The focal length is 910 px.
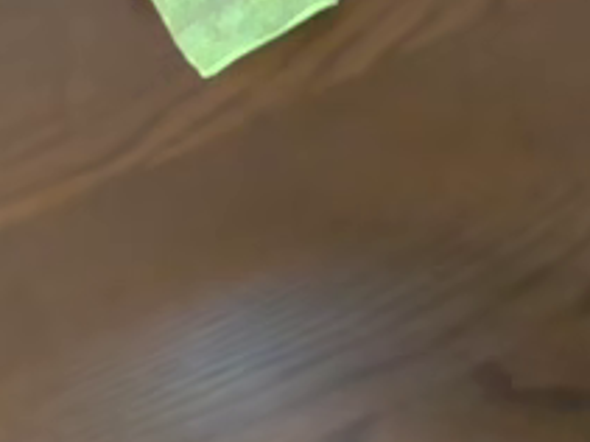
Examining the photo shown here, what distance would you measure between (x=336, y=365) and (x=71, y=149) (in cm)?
20.8

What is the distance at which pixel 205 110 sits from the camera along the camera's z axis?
0.52 meters

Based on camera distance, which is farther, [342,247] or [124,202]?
[124,202]

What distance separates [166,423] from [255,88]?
0.663 feet

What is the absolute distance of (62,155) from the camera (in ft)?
1.71

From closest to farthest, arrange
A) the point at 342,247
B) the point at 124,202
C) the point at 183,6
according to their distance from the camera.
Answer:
the point at 342,247 → the point at 124,202 → the point at 183,6

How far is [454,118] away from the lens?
48.7 cm

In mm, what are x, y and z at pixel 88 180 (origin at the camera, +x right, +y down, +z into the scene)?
(-118, -23, 507)

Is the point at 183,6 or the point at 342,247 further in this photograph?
the point at 183,6

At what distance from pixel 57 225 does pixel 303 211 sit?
13.7 centimetres

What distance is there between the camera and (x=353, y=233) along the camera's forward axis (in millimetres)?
457

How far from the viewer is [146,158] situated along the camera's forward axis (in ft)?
1.67

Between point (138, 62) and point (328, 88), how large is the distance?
12.4cm

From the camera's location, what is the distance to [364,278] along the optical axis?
0.44 meters

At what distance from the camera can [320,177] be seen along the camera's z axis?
0.48m

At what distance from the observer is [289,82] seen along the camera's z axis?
1.710ft

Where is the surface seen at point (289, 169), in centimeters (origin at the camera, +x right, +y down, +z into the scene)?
(-0.5, -2.8, 48.6)

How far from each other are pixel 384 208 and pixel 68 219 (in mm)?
171

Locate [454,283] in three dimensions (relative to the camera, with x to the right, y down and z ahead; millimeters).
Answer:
(70, 28, 435)

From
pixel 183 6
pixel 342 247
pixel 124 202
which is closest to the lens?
pixel 342 247

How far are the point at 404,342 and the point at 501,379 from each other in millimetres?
43

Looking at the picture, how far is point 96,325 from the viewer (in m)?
0.45

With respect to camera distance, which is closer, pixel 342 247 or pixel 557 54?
pixel 342 247
